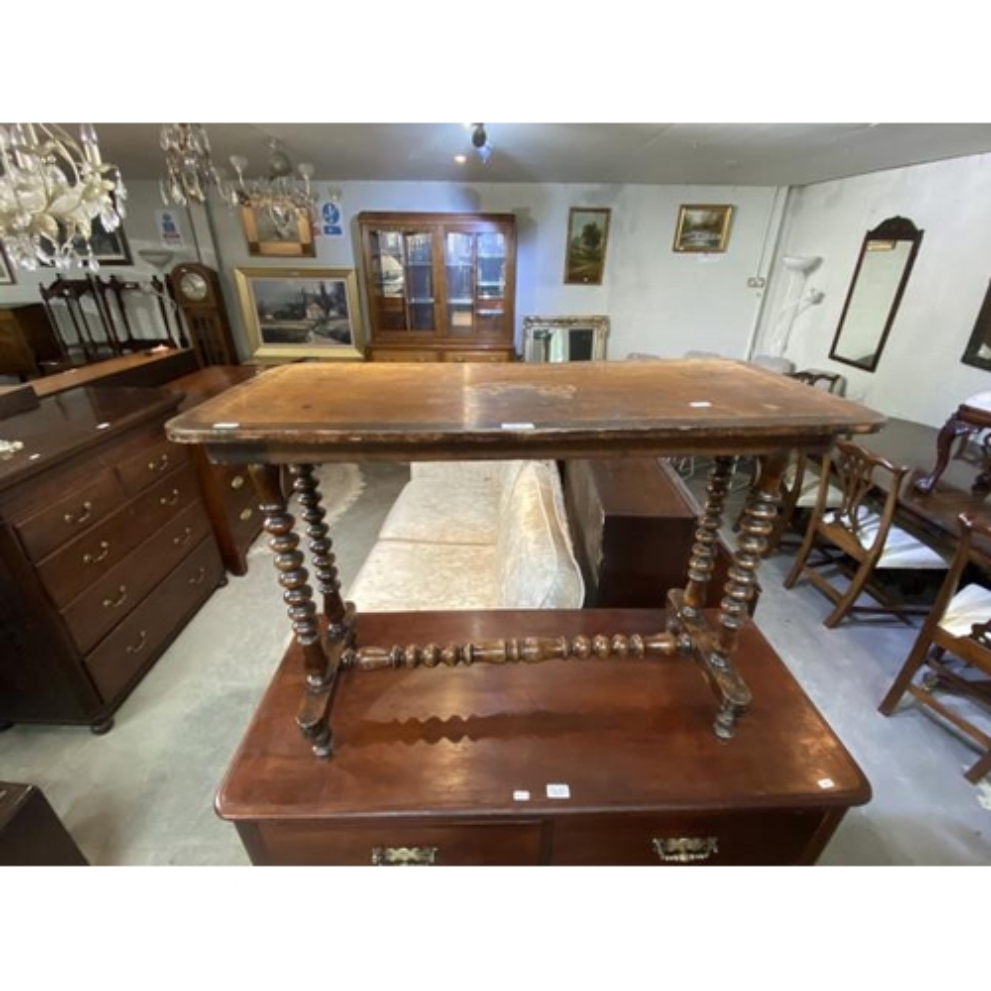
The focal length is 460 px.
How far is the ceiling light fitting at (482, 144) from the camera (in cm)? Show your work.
Edges: (475, 124), (485, 161)
Physical size ≈ 20.3 cm
Size in the image = √((485 - 475)² + (161 - 124)²) = 38 px
Distance from the camera = focal length · physical size / size in the image = 460 · 20.3 / 38 = 245.7 cm
